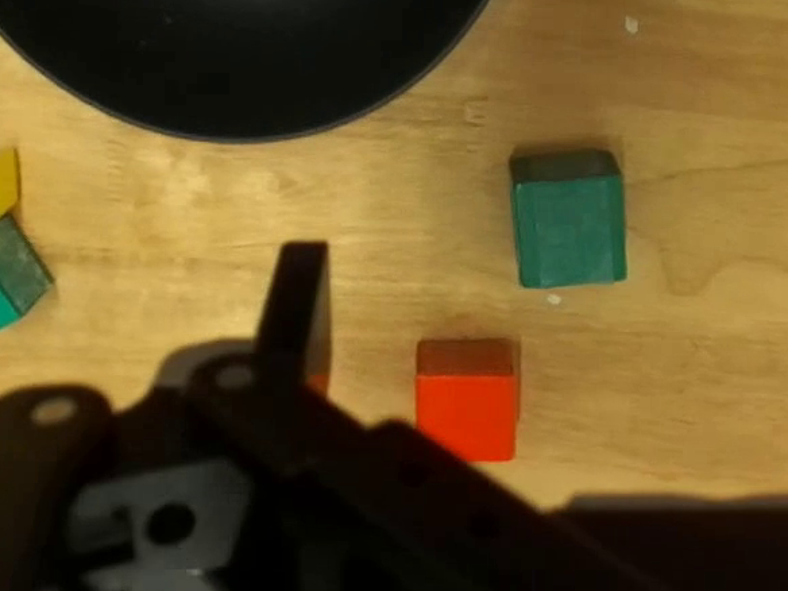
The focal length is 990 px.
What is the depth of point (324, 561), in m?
0.095
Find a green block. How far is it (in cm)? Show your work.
Position in the image: (570, 216)
Opposite edges: (564, 153), (574, 284)
Size in pixels = √((574 − 564)² + (284 − 153)²) = 131 px
Actual size ≈ 4.6 cm
Distance from the camera = focal length × actual size / size in pixels = 990 × 4.6 / 131 = 34.8 cm
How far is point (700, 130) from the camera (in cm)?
35.6
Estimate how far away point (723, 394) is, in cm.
39.1
